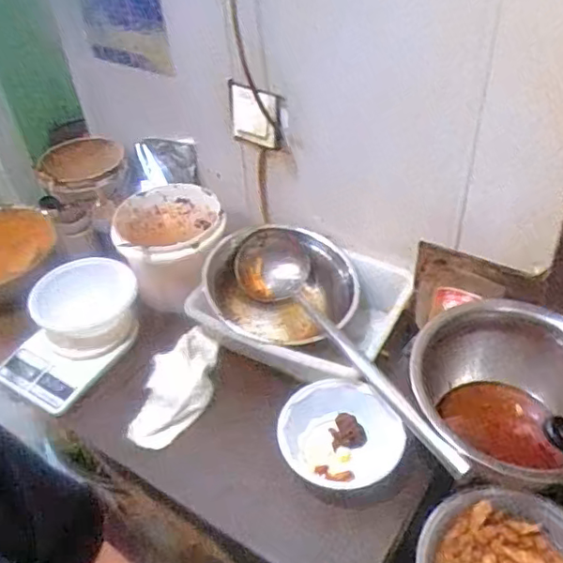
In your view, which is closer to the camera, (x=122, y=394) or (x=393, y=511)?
(x=393, y=511)

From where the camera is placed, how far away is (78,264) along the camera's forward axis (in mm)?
1039

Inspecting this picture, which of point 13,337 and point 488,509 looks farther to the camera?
point 13,337

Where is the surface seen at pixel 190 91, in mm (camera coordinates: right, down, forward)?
(-168, -348, 1073)

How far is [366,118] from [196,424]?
55.8cm

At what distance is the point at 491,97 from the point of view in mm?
705

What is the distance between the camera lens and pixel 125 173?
3.758 feet

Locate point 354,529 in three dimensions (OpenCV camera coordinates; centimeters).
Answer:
(9.3, 31.8, 74.9)

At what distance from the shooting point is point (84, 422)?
0.873 m

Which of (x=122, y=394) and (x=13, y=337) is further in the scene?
(x=13, y=337)

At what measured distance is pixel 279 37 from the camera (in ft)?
2.586

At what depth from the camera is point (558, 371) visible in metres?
0.811

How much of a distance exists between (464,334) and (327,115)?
40.7 cm

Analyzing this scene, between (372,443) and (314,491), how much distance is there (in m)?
0.109

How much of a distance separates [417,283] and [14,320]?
71.9cm

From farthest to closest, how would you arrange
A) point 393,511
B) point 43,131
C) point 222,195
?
point 43,131 > point 222,195 > point 393,511

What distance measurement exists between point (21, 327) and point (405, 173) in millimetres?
749

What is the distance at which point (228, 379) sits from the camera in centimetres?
94.8

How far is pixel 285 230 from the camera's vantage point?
1.016 m

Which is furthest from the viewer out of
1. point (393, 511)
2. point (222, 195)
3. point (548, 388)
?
point (222, 195)

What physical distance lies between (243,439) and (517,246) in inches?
19.26

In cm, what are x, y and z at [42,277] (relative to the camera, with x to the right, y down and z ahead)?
(-42.5, -0.8, 104.2)

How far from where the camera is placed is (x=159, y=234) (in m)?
1.147
